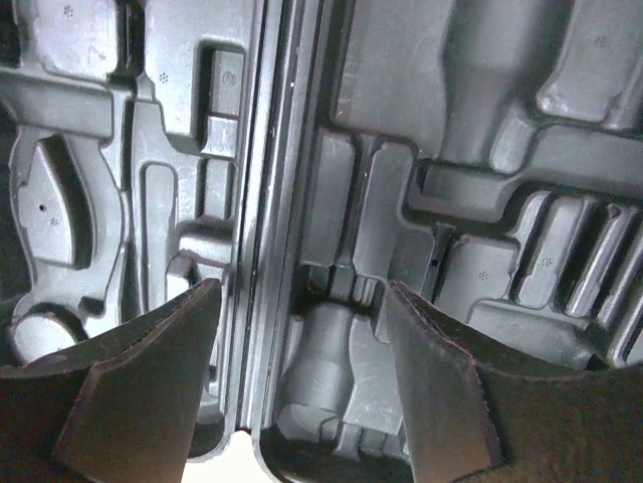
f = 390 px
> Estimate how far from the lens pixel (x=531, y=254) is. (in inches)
5.5 in
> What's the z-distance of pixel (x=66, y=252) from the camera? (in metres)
0.174 m
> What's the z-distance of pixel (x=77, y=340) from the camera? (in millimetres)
193 mm
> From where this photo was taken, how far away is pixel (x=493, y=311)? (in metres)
0.161 m
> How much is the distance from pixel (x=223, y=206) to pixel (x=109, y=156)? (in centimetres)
5.2 cm
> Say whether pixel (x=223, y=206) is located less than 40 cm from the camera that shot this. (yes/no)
yes
